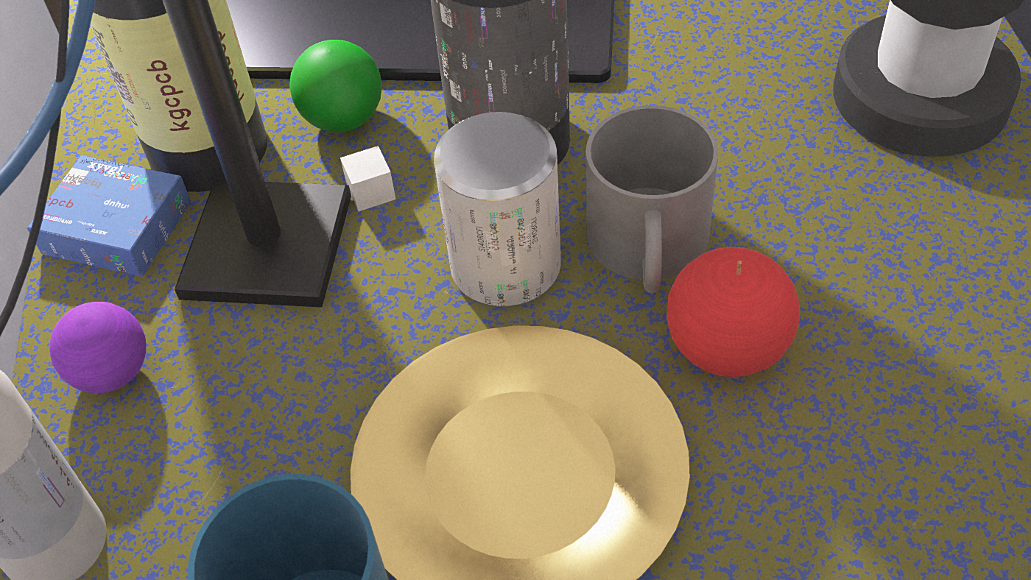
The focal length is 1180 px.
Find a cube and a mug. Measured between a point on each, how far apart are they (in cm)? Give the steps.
Cube: pixel (368, 178), depth ≈ 81.3 cm
Mug: pixel (649, 167), depth ≈ 81.0 cm
Difference across the image ≈ 19.3 cm
Depth difference = 81.3 - 81.0 = 0.3 cm
Total distance = √(difference across the image² + depth difference²) = √(19.3² + 0.3²) = 19.3 cm
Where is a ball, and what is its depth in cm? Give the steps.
Pixel: (97, 347)
Edge pixels: (97, 302), (97, 392)
Apparent size = 392 - 302 = 90 px
Real size ≈ 5.5 cm
Depth = focal length × real size / apparent size = 1180 × 5.5 / 90 = 72.1 cm
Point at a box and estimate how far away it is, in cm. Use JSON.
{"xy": [112, 215], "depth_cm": 80.4}
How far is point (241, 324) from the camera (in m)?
0.775
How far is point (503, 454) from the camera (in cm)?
69.9
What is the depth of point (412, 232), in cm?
81.8
